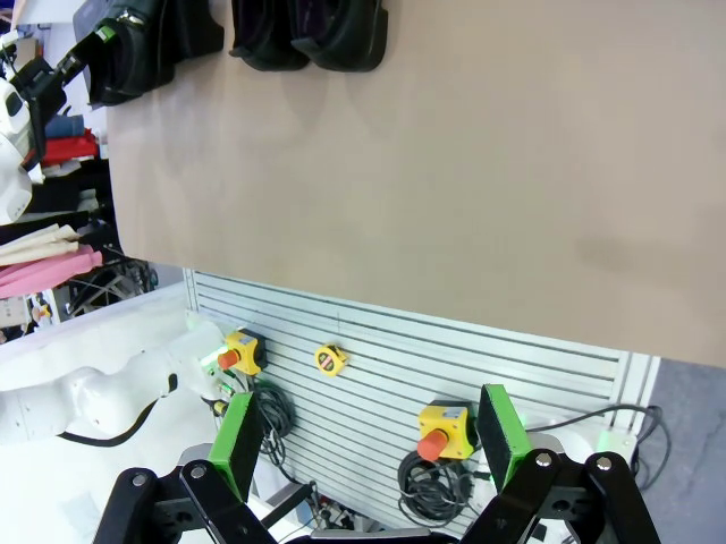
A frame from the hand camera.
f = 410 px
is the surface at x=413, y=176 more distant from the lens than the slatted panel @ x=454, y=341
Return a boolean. False
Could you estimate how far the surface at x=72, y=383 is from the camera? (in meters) About 0.683 meters
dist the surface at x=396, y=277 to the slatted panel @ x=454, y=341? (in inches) About 7.7 inches
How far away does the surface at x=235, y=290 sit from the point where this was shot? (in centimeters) About 91.1 centimeters
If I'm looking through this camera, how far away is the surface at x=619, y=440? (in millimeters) About 476 millimeters
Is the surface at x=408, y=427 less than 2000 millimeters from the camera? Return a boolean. True
